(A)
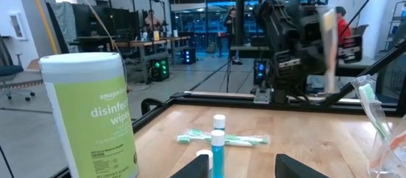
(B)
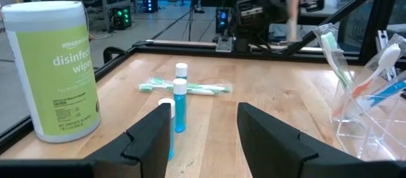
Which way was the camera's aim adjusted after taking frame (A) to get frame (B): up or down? down
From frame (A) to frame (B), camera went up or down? down
